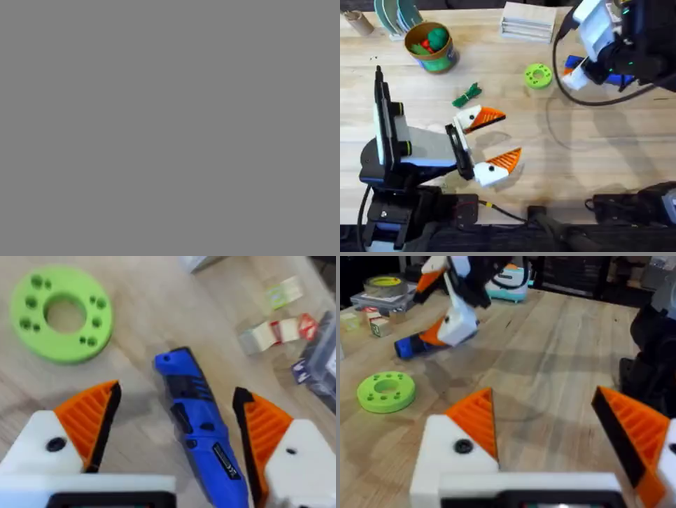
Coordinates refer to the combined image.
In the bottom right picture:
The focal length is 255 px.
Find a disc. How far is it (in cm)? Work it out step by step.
Location: (387, 391)
Opposite edges: (356, 392), (415, 392)
Size in the image = 415 - 356 = 59 px
Physical size: about 8.9 cm
Depth = focal length * physical size / size in the image = 255 * 8.9 / 59 = 38.5 cm
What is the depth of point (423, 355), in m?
0.523
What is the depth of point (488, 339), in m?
0.597
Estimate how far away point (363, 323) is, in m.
0.620
